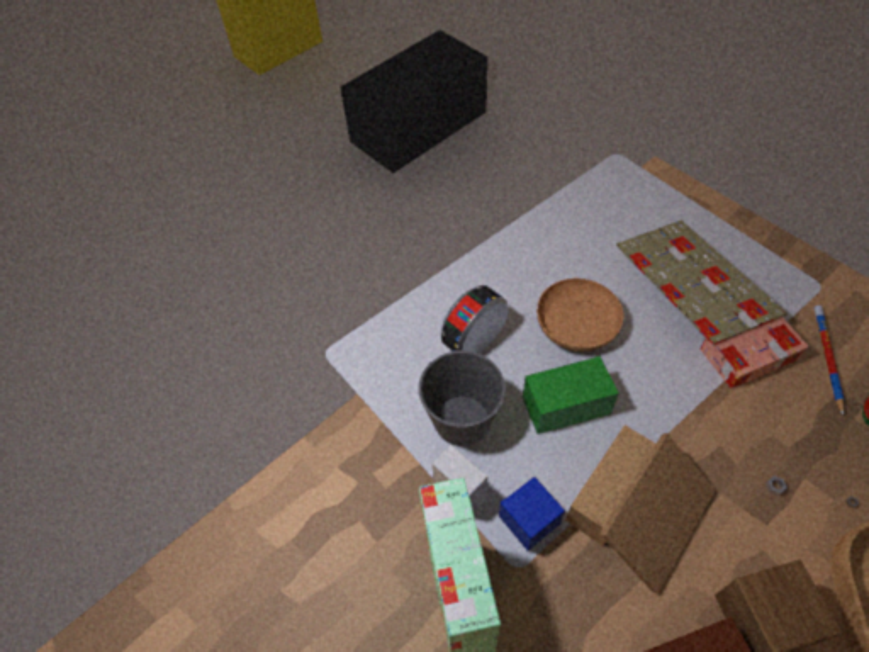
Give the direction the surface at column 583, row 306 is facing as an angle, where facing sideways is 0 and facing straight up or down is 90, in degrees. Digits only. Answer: 89
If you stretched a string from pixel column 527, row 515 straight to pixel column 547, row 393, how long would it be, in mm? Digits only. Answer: 133
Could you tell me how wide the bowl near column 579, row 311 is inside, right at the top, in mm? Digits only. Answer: 98
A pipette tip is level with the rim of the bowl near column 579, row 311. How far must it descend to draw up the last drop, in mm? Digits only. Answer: 22
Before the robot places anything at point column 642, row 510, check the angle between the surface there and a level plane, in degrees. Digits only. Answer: 36
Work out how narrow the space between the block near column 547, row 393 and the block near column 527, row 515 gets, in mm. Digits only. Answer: 65
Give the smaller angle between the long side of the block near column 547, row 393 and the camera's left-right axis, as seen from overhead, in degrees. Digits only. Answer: 15
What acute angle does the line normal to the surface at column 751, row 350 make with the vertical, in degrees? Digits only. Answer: 0
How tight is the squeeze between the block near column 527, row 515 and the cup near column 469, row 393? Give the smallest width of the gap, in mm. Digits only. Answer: 69
